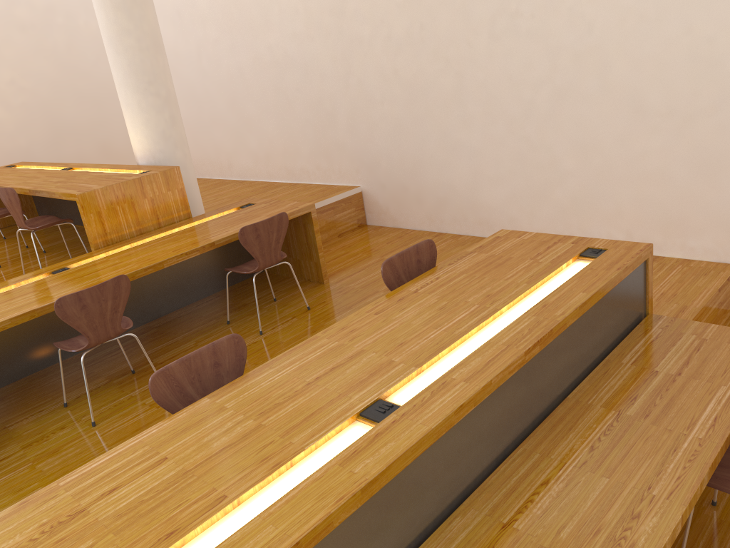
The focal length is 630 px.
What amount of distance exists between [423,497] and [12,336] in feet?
10.2

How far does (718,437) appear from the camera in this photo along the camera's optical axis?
1980mm

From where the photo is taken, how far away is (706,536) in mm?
2380

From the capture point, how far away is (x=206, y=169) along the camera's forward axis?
24.9 ft

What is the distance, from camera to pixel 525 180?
4.69 meters

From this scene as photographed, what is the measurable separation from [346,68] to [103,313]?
327 cm

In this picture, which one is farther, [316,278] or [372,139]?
[372,139]

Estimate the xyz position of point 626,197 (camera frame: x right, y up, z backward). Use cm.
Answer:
(175, 51, -421)

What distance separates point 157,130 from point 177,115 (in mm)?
219

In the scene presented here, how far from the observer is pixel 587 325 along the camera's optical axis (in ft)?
7.85

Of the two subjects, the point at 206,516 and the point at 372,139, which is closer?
the point at 206,516

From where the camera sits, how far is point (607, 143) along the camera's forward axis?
4177 millimetres

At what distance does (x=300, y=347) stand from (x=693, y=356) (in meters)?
1.51

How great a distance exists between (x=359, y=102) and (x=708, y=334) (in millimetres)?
3734

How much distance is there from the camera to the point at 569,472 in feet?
6.33

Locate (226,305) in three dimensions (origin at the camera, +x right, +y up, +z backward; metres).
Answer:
(-1.00, -0.22, -4.56)

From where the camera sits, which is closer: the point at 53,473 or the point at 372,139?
the point at 53,473

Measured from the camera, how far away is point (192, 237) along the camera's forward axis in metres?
4.09

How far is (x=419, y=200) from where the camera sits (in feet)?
17.9

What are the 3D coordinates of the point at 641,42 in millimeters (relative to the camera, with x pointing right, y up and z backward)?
(1670, 1398, -3821)

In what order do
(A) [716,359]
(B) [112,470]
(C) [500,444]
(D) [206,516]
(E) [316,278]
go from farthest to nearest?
1. (E) [316,278]
2. (A) [716,359]
3. (C) [500,444]
4. (B) [112,470]
5. (D) [206,516]

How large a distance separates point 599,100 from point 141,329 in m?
3.43

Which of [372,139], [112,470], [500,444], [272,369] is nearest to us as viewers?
[112,470]
